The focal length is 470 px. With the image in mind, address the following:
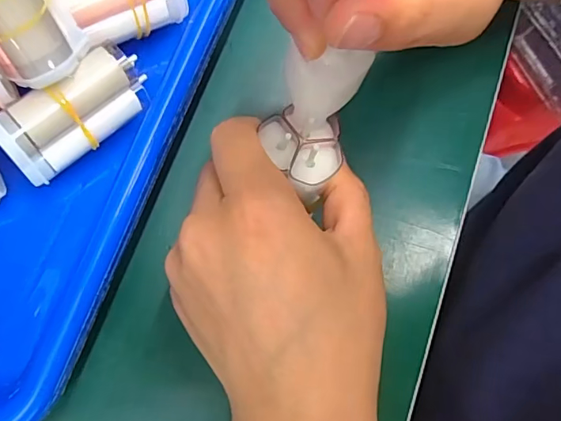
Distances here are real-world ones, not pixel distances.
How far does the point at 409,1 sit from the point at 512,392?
0.158 meters

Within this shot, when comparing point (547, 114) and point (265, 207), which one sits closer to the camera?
point (265, 207)

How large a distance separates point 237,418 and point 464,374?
119 mm

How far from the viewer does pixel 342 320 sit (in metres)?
0.154

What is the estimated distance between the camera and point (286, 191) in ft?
0.505

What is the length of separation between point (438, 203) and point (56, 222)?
0.199 metres

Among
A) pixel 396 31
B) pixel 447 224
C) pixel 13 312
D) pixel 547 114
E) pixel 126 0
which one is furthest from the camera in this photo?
pixel 547 114

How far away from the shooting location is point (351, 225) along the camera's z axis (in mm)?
183

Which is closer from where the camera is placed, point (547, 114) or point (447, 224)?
point (447, 224)

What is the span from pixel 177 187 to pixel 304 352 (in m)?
0.144

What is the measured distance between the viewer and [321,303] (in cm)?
15.3

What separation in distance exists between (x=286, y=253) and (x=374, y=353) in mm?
44

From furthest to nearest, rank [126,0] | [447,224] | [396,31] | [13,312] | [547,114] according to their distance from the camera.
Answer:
1. [547,114]
2. [447,224]
3. [126,0]
4. [13,312]
5. [396,31]

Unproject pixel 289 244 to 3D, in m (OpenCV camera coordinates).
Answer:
(0.003, 0.011, 0.149)

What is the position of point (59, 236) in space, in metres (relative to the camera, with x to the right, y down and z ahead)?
(-0.102, 0.012, 0.206)

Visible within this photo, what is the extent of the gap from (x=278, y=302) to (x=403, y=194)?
15.0 centimetres

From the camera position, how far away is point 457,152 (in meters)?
0.269

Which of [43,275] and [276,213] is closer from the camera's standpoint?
[276,213]

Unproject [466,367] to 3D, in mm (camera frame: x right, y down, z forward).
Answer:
(85, 73, 228)

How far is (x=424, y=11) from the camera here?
0.466 feet

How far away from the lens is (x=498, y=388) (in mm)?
209

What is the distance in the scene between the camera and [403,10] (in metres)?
0.138

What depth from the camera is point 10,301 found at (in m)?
0.189
